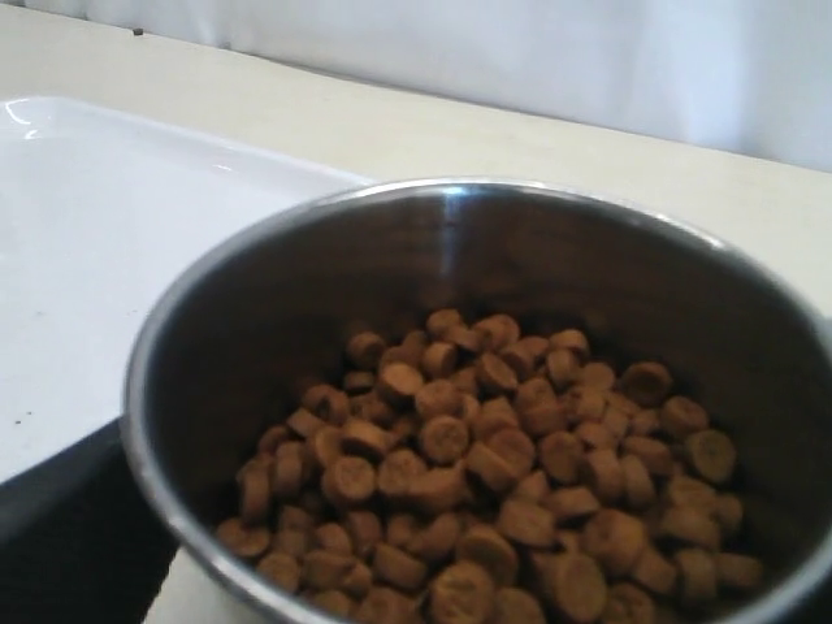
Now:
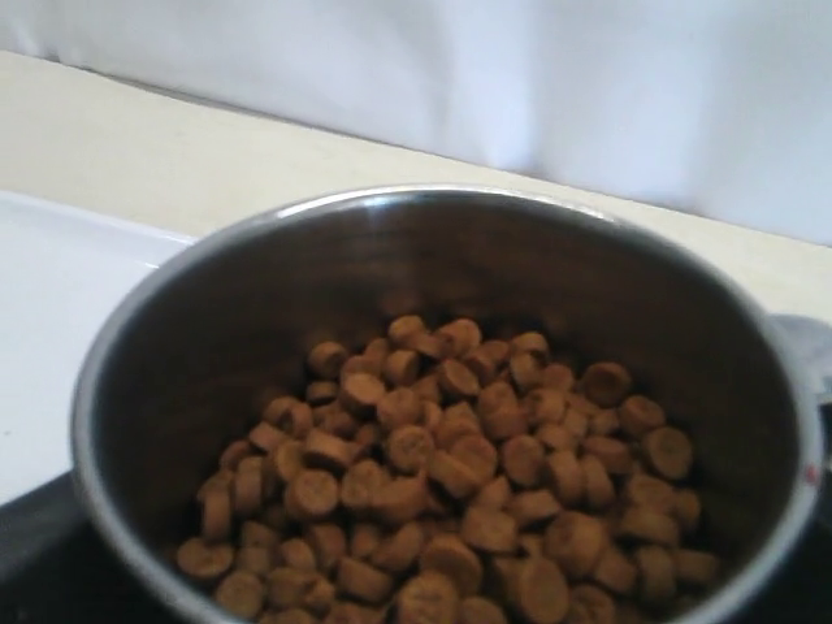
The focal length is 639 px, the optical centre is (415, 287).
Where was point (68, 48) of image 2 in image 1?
[239, 36]
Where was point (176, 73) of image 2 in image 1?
[338, 55]
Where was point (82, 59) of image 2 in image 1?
[255, 49]
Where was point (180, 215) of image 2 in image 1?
[308, 156]
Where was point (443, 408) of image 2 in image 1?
on the gripper
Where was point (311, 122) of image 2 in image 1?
[470, 101]
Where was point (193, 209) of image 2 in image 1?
[323, 154]
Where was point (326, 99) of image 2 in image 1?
[490, 71]
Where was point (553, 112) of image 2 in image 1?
[779, 62]
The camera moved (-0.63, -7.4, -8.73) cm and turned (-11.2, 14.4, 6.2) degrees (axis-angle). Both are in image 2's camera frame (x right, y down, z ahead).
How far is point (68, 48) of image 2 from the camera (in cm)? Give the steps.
In image 1: (239, 36)
Lens distortion: small
Corrected for the turn = (239, 36) rotated by (11.2, -14.4, -6.2) degrees = (-26, -131)
Disparity in y = -131 − 48 = -179 px
Pixels from centre = -131 − 287 = -418 px
Depth = (focal length × move down − pixels from centre × move ahead) / disparity = (639 × (-7.4) − (-418) × (-8.73)) / (-179) = (-4728.6 − 3649.14) / (-179) = -8377.74 / (-179) = 46.8 cm
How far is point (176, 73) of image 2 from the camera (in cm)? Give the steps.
In image 1: (338, 55)
Lens distortion: small
Corrected for the turn = (338, 55) rotated by (11.2, -14.4, -6.2) degrees = (111, -103)
Disparity in y = -103 − 73 = -176 px
Pixels from centre = -103 − 287 = -390 px
Depth = (focal length × move down − pixels from centre × move ahead) / disparity = (639 × (-7.4) − (-390) × (-8.73)) / (-176) = (-4728.6 − 3404.7) / (-176) = -8133.3 / (-176) = 46.2 cm
